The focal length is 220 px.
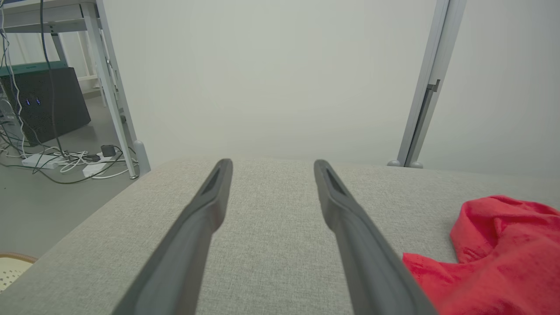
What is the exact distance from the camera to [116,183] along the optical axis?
103.3cm

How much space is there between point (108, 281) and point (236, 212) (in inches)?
5.97

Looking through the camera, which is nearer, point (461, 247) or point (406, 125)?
point (461, 247)

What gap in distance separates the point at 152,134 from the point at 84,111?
1195 mm

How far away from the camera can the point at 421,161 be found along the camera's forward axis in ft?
2.291

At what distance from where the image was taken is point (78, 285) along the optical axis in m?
0.206

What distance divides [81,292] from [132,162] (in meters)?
0.998

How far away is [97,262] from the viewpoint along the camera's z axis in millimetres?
230

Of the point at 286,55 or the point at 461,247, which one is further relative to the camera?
the point at 286,55

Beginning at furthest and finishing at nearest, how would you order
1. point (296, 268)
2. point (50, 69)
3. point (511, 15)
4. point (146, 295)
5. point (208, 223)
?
point (50, 69) → point (511, 15) → point (296, 268) → point (208, 223) → point (146, 295)

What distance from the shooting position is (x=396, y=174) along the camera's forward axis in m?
0.396

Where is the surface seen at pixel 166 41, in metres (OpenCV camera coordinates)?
(-0.358, -0.355, 0.660)

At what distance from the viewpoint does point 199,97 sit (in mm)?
726

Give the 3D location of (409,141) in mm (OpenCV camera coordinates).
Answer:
(415, -38, 680)

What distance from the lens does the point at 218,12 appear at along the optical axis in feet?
1.975

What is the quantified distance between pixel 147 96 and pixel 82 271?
2.252 ft

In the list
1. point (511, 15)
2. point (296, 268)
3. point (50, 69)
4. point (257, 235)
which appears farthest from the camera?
point (50, 69)

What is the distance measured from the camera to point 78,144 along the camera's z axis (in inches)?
53.92

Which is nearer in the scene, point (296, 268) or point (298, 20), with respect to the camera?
point (296, 268)

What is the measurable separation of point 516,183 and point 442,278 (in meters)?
0.335

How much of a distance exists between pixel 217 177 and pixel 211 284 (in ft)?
0.554

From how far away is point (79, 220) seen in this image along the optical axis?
2.667 ft

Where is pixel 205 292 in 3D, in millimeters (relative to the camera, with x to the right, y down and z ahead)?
(-71, 132, 200)
